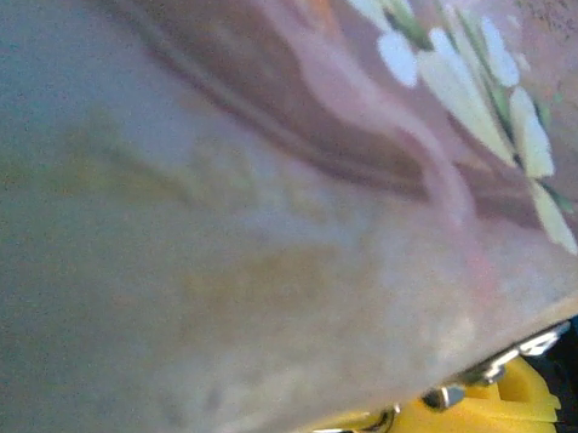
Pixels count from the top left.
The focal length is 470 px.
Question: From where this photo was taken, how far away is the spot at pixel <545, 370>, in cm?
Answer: About 13.2 centimeters

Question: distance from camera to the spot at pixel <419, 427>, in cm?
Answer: About 7.0 centimeters

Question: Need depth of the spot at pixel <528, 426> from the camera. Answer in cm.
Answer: About 11.4 centimeters

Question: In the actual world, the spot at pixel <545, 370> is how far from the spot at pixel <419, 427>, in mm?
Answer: About 84 millimeters

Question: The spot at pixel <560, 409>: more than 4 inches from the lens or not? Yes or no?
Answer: Yes

